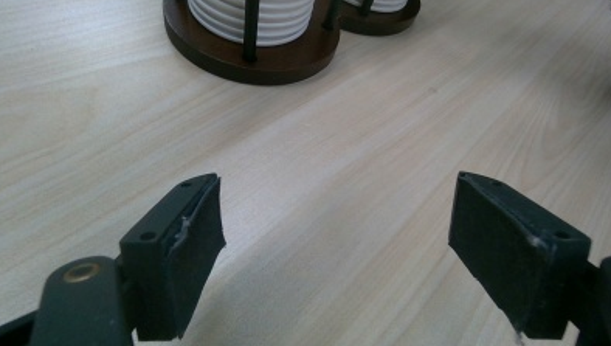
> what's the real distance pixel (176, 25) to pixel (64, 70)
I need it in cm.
6.0
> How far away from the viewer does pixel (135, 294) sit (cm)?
6.2
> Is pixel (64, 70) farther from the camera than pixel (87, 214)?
Yes
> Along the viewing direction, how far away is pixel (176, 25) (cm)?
18.3
